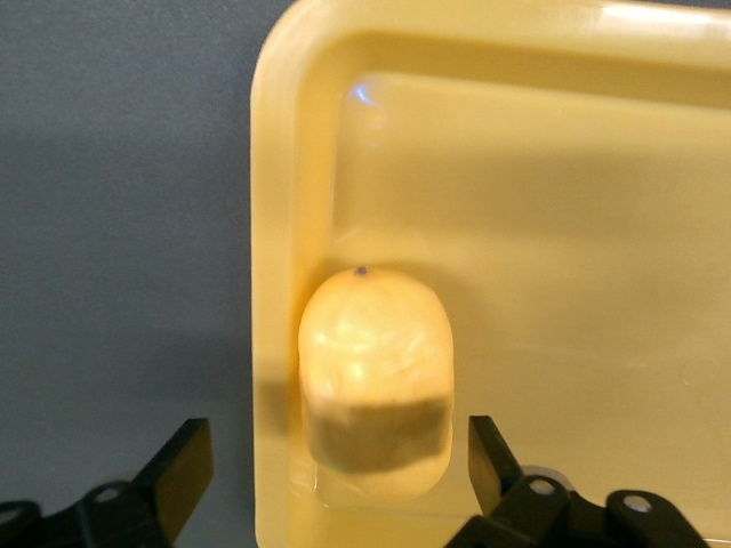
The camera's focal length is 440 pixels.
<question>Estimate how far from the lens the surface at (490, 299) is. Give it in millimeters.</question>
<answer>185</answer>
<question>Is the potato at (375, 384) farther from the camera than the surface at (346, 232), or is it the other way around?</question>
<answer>surface at (346, 232)</answer>
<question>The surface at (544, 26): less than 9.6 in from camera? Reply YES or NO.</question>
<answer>YES</answer>
